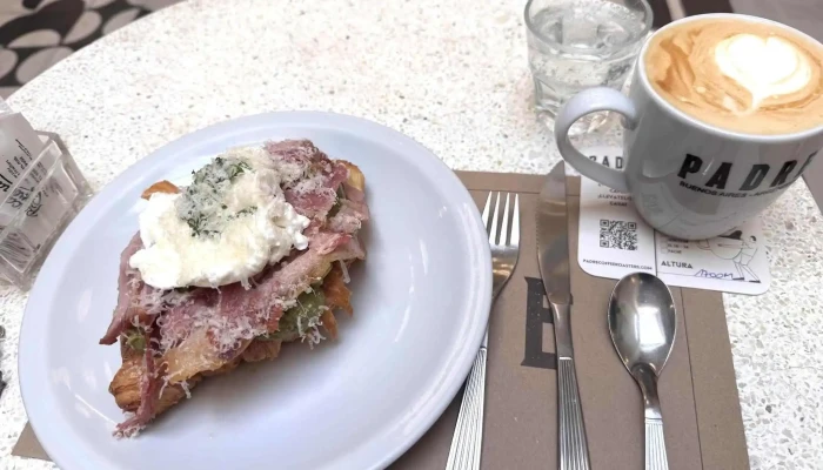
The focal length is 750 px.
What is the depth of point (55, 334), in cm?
33.5
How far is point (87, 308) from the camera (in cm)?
35.0
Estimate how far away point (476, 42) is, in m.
0.492
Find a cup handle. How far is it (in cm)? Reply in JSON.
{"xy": [579, 112], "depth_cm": 33.6}
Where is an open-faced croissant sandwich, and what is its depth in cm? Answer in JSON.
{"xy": [232, 269], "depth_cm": 31.3}
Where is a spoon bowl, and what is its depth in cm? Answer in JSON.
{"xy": [642, 321], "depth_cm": 33.4}
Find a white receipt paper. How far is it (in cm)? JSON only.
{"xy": [660, 252], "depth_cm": 36.2}
